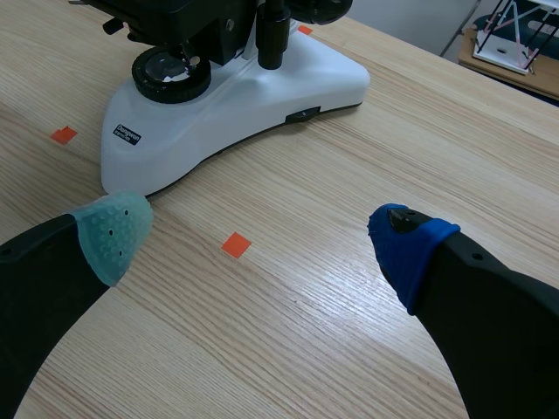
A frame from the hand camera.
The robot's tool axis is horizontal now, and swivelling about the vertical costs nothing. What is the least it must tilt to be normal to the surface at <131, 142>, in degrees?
70 degrees
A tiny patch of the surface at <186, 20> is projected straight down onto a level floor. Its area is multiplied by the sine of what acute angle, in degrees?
1 degree
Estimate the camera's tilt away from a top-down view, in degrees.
30 degrees
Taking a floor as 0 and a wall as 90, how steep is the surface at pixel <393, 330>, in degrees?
0 degrees
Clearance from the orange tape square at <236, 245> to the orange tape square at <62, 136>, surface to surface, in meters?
0.195 m
